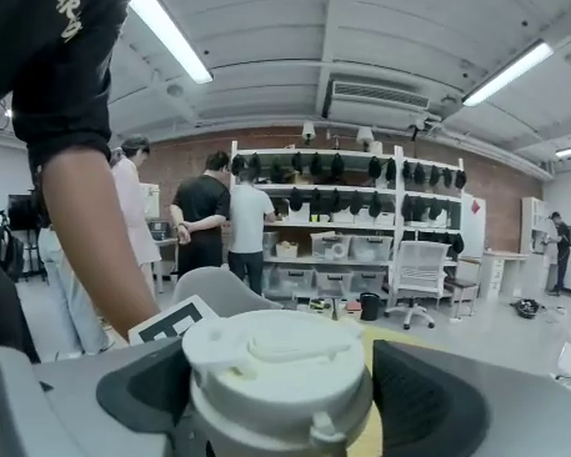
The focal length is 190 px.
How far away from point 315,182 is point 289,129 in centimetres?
123.8

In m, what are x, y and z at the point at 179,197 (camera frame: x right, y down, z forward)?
(-0.961, -0.293, 1.599)

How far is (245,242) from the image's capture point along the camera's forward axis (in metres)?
1.817

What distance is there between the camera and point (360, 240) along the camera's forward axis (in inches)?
81.03

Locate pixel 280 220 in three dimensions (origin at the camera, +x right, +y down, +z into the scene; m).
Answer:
(-0.060, -0.099, 2.280)

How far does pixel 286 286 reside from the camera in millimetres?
2268

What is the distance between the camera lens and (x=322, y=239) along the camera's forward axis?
2017 mm

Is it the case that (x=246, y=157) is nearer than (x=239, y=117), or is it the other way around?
(x=246, y=157)

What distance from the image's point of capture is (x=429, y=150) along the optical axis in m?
2.682

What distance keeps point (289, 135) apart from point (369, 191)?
5.226 ft

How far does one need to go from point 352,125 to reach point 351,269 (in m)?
2.134

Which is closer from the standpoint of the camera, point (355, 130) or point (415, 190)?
point (415, 190)

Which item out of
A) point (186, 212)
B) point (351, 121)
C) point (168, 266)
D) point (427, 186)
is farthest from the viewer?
point (168, 266)

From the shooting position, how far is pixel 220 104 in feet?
9.157

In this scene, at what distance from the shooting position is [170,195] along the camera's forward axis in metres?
3.099

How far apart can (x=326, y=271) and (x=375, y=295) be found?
636 mm

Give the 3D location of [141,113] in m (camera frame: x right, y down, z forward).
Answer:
(-2.511, -2.114, 2.656)

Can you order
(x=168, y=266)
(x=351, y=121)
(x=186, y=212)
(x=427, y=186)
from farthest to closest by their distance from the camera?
1. (x=168, y=266)
2. (x=351, y=121)
3. (x=427, y=186)
4. (x=186, y=212)

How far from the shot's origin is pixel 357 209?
210.3cm

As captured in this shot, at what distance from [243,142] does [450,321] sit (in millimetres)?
3817

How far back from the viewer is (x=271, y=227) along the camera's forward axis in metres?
2.569

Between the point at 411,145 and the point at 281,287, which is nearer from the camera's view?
the point at 281,287

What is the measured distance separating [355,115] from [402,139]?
93.4cm
